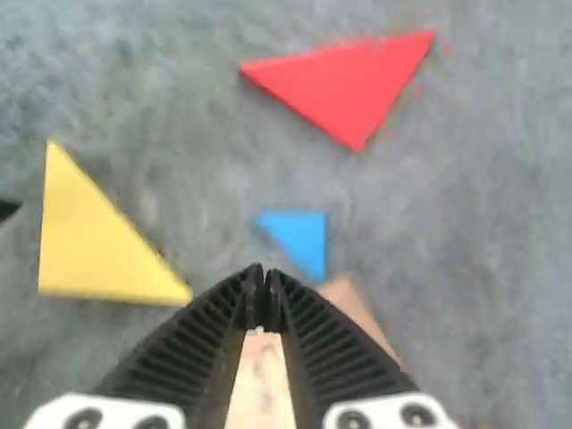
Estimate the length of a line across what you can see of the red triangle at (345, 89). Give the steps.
Real span ≈ 5.6 cm
Edges: (336, 44), (357, 150)
Span in pixels = √((357 − 336)² + (150 − 44)²) = 108 px
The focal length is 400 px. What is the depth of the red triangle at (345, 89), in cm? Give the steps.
Depth = focal length × real span / span in pixels = 400 × 5.6 / 108 = 20.7 cm
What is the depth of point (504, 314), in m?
0.236
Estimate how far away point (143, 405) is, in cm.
7.4
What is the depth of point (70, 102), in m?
0.200
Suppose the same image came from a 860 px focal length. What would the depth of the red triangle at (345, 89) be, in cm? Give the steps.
Depth = focal length × real span / span in pixels = 860 × 5.6 / 108 = 44.6 cm
